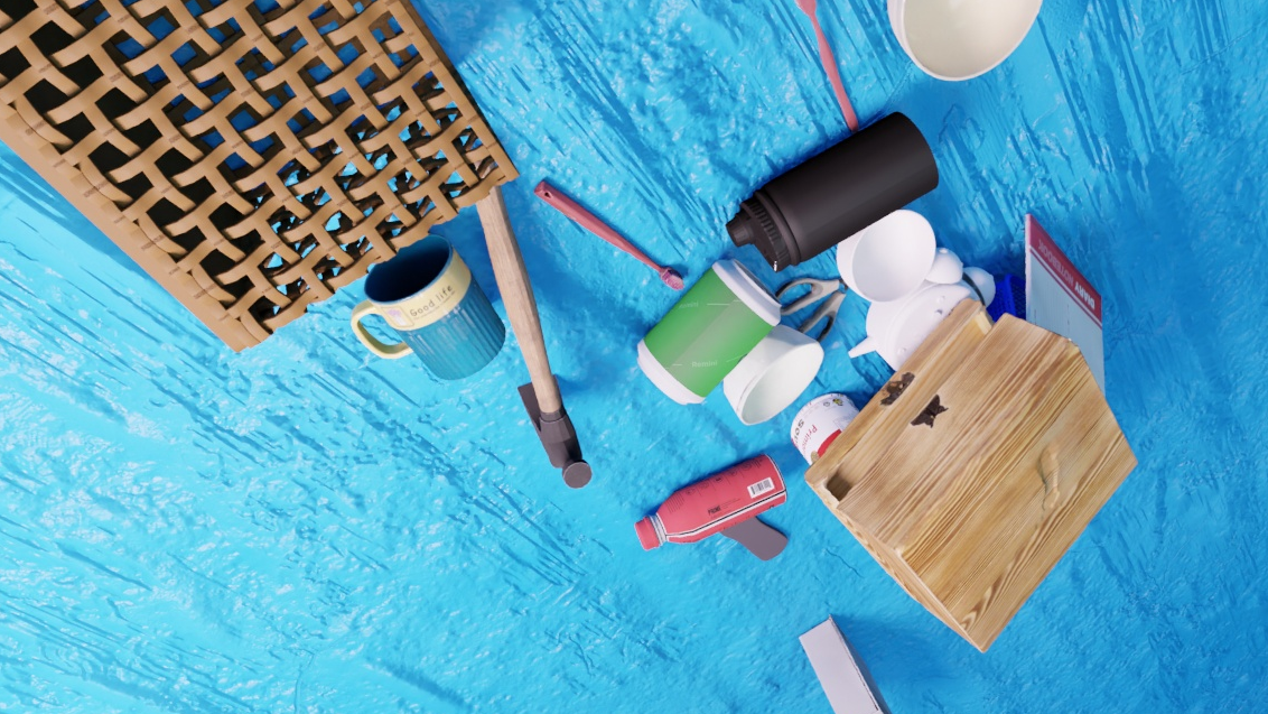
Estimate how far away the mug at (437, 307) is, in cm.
90.1
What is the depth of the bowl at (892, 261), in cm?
108.1
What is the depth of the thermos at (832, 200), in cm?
100.0
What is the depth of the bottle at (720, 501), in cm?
119.0
